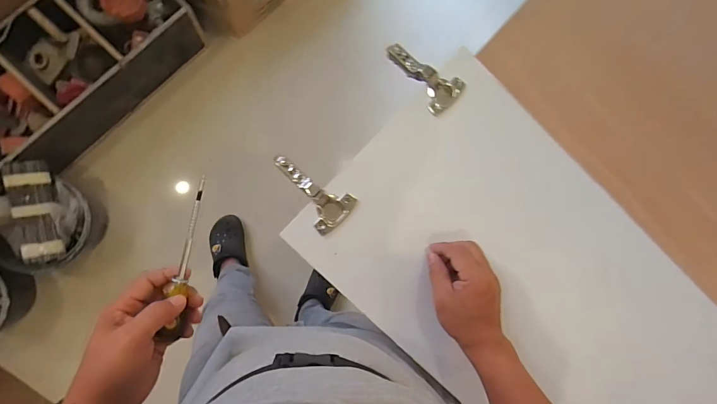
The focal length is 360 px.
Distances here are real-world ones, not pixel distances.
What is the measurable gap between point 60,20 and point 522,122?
4.020ft

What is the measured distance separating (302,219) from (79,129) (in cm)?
92.5

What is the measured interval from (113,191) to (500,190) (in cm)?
114.6

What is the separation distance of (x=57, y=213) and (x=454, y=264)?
1038 millimetres

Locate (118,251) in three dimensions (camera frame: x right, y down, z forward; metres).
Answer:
(-0.769, 0.159, 1.159)

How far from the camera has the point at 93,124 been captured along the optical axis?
1034mm

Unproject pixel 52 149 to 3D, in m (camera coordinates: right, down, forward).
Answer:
(-0.812, -0.140, 0.957)

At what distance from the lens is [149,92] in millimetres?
1134

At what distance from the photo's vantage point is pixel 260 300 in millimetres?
1208

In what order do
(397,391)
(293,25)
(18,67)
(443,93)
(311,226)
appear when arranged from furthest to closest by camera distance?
1. (293,25)
2. (18,67)
3. (443,93)
4. (311,226)
5. (397,391)

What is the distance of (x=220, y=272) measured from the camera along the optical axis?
1.10 m

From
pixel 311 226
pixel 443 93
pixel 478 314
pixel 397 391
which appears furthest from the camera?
pixel 443 93

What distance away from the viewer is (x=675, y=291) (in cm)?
53.1

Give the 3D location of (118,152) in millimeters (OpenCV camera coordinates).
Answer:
(-739, -153, 1114)

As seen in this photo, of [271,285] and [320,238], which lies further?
[271,285]

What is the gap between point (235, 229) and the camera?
1.14m

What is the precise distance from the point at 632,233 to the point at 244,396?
0.56 m

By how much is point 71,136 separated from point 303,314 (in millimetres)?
814

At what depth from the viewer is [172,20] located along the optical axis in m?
1.02

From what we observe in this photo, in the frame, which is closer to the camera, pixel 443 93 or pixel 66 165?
pixel 443 93

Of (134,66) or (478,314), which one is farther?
(134,66)

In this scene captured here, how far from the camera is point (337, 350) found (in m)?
0.34

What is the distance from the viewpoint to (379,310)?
464mm
